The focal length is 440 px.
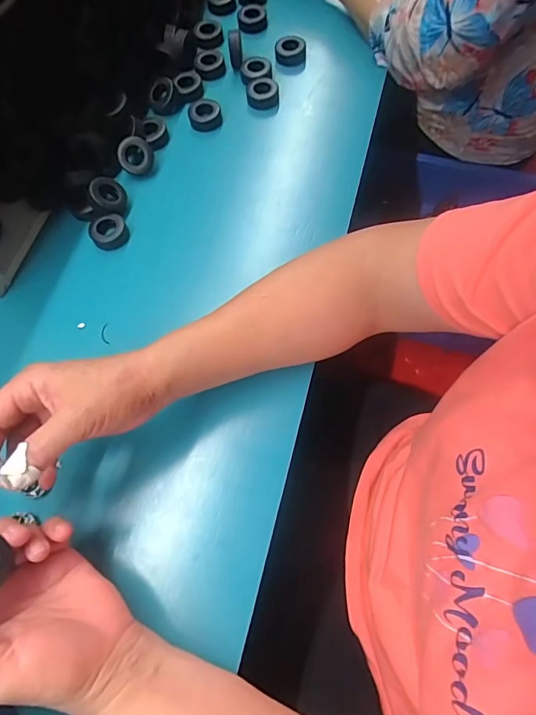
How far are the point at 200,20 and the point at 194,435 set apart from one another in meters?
0.55

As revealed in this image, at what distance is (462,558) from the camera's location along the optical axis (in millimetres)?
275

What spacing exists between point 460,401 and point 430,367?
368 mm

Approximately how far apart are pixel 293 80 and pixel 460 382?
432 millimetres

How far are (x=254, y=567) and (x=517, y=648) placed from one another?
0.585ft

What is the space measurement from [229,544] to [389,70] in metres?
0.56

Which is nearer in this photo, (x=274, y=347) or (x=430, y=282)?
(x=430, y=282)

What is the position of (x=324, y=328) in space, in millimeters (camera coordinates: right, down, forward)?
(45, -22, 349)

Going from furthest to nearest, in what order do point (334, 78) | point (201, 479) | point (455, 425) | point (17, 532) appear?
point (334, 78) > point (201, 479) > point (455, 425) > point (17, 532)

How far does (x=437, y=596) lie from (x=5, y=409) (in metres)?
0.30

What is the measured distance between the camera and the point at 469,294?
290 mm

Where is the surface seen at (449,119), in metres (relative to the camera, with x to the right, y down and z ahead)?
(0.282, -0.369, 0.689)

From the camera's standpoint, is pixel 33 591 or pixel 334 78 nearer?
pixel 33 591

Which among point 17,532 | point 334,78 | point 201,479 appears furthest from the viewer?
point 334,78

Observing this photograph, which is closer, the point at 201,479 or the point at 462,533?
the point at 462,533

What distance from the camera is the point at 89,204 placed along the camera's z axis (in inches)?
18.31

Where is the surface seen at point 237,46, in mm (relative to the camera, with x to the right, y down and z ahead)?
(-37, -386, 552)

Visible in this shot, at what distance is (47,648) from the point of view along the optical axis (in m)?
0.25

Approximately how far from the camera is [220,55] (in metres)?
0.55

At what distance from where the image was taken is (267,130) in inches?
20.35

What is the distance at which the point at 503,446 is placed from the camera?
0.27 metres

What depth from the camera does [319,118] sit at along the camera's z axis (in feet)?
1.71

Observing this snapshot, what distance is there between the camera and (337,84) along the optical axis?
551mm
